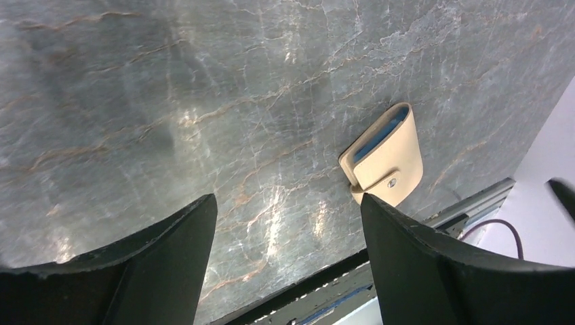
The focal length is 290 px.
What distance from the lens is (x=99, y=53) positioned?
123mm

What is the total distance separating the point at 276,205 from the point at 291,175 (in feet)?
0.092

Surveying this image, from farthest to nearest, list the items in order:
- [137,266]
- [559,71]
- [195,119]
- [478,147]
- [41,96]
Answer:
[559,71]
[478,147]
[195,119]
[41,96]
[137,266]

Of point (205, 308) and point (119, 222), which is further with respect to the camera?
point (205, 308)

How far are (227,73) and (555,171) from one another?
70.3 centimetres

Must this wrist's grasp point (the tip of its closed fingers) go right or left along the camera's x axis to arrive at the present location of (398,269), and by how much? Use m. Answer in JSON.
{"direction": "right", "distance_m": 0.037}

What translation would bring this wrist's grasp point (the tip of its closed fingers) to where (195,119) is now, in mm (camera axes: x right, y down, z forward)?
(-51, -43, 12)

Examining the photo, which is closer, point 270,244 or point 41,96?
point 41,96

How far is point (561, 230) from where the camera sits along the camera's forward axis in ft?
1.951

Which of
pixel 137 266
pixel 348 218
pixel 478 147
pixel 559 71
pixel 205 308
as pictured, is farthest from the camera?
pixel 559 71

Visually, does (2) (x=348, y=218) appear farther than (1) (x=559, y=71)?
No

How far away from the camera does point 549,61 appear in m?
0.408

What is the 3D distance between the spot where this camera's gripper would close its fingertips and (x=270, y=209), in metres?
0.088

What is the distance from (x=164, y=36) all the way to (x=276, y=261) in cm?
21.2

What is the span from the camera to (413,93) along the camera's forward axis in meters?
0.263

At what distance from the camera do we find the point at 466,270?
60 mm

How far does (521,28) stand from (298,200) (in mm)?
308

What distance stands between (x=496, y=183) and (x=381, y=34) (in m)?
0.526

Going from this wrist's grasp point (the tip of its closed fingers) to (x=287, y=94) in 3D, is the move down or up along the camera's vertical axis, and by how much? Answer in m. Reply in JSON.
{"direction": "up", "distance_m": 0.063}

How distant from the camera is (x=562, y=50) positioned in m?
0.412

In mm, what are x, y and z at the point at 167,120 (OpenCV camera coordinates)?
(-65, -23, 153)

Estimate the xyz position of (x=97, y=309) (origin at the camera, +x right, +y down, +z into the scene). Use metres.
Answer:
(-0.039, 0.029, 0.058)

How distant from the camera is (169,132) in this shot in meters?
0.157

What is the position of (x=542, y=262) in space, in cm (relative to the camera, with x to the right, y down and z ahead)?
(54.2, 21.4, 63.2)

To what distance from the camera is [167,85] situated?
144 mm

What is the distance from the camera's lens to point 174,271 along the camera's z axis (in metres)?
0.094

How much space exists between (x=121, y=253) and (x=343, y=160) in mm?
197
